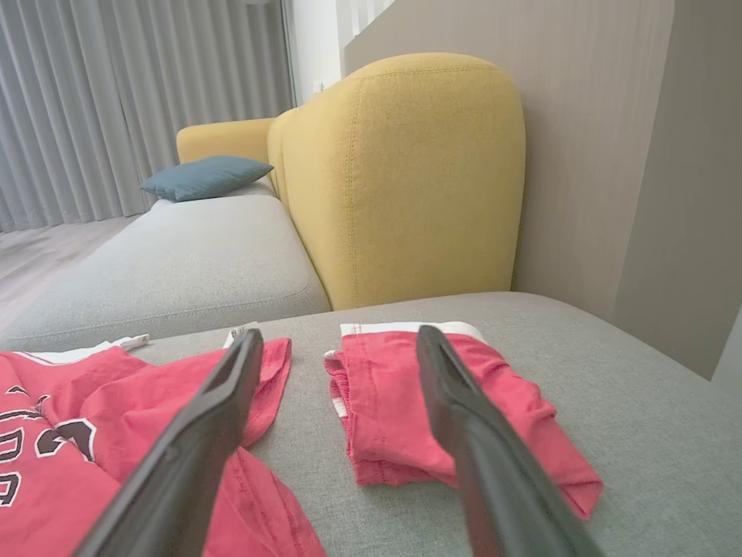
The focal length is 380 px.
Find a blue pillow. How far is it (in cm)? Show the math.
Location: (205, 179)
Endpoints: (150, 192), (265, 164)
Apparent size = √((265 − 150)² + (192 − 164)²) = 118 px
Real size ≈ 52.0 cm
Distance from the camera = focal length × real size / apparent size = 380 × 52.0 / 118 = 167.5 cm
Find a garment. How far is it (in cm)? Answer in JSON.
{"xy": [397, 455], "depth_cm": 20.8}
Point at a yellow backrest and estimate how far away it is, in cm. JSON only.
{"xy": [404, 149], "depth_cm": 52.2}
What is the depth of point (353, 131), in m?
0.53
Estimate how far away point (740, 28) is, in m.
0.37
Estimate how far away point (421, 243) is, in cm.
57.6
